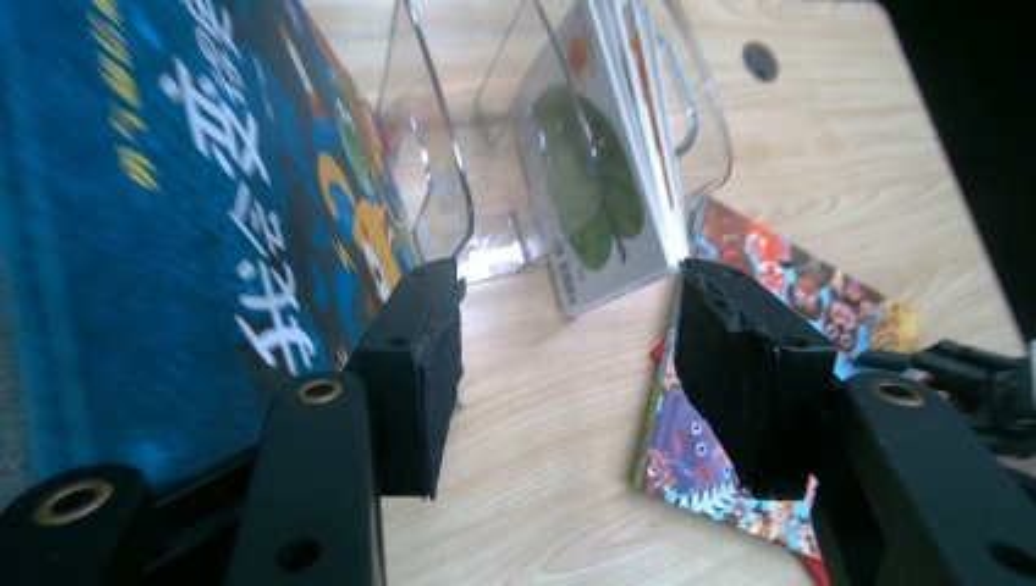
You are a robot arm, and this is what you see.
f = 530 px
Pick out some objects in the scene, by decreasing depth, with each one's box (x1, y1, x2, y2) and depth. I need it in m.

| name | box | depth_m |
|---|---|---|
| clear acrylic book stand | [376, 0, 731, 281] | 0.407 |
| colorful children's book | [633, 198, 919, 559] | 0.391 |
| white book | [611, 0, 689, 261] | 0.324 |
| colorful children's book | [513, 0, 687, 315] | 0.299 |

